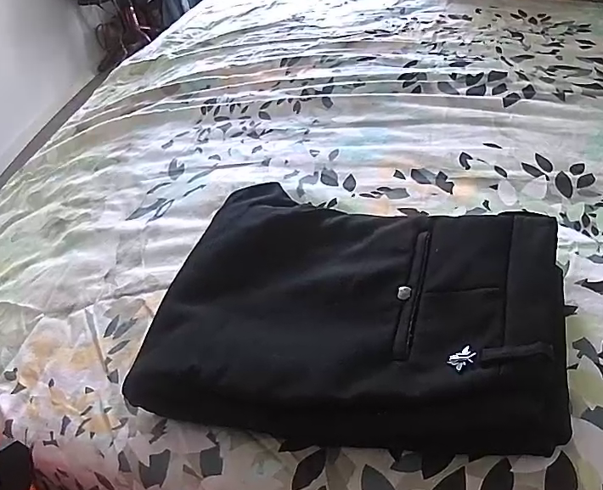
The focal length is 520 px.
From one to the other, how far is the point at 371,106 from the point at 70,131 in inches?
23.21

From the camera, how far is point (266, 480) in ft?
1.12

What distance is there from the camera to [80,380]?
0.46 m

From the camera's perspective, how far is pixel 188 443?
14.62 inches

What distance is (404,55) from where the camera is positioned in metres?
0.84

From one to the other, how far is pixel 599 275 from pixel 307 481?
0.30 metres

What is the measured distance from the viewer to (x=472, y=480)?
0.30 meters

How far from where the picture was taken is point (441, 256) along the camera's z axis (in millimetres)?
393

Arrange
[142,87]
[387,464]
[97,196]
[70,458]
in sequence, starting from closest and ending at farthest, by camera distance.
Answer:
1. [387,464]
2. [70,458]
3. [97,196]
4. [142,87]

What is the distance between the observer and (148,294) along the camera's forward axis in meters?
0.51

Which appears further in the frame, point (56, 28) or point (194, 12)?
point (56, 28)

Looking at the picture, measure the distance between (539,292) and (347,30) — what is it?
790 millimetres

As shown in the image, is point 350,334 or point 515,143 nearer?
point 350,334

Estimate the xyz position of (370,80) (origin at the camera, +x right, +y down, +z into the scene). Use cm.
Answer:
(9.5, -25.5, 77.5)

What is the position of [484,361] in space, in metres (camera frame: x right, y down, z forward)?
(0.114, 0.072, 0.307)

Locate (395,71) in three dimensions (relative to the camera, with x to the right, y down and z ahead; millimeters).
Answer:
(134, -277, 789)

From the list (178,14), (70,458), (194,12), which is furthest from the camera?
(178,14)

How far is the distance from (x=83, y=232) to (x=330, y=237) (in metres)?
0.38

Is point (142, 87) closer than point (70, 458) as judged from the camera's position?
No

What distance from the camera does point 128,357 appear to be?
1.492ft

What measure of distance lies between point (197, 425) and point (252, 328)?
0.286 feet

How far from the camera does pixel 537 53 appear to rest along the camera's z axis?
2.628 ft

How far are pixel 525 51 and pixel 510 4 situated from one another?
0.867 feet
